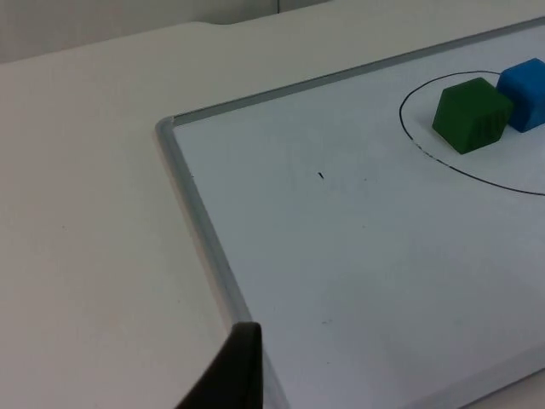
Seen from the camera, the green cube at pixel (470, 115) lies at a depth of 50.5 cm.
With pixel (141, 345) set to zero depth, pixel (157, 217) sits at 8.5 cm.
Depth comparison of pixel (440, 201) and pixel (54, 50): the farther is pixel (54, 50).
Of pixel (54, 74) and pixel (459, 229), the one with the larger depth is pixel (54, 74).
The distance between the camera and pixel (362, 38) comes out to 68.5 cm.
